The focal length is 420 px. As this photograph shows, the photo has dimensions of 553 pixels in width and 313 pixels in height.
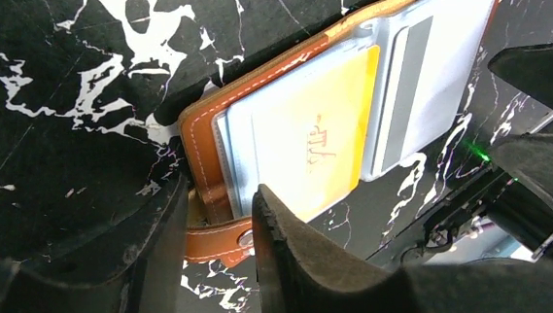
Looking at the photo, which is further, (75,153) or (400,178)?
(400,178)

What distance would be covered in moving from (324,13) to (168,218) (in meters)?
0.084

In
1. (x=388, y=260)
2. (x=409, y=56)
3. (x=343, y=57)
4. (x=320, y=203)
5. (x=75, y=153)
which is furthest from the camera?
(x=388, y=260)

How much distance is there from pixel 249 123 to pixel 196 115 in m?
0.019

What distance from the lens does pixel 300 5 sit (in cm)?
13.1

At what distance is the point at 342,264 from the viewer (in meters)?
0.077

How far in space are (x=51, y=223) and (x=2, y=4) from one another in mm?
70

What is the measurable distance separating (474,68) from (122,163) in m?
0.201

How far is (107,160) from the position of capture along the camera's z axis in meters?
0.121

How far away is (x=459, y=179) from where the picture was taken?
0.365 m

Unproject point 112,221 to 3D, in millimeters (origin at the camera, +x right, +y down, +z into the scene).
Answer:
(-56, 22, 139)

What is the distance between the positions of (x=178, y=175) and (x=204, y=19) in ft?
0.187

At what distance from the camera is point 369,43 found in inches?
5.98

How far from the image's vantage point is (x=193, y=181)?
15.1 centimetres

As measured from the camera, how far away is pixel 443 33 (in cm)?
17.5

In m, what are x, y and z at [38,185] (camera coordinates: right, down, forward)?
(-0.067, 0.008, 0.111)

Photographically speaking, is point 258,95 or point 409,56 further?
point 409,56

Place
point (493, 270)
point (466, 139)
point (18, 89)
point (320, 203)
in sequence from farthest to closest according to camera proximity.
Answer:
point (466, 139), point (320, 203), point (18, 89), point (493, 270)

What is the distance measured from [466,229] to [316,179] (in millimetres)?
325

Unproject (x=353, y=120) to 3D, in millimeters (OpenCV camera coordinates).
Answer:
(30, -15, 174)

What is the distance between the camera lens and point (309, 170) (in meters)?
0.175

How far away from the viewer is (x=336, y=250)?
8.7 cm

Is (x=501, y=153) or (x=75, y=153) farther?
(x=501, y=153)
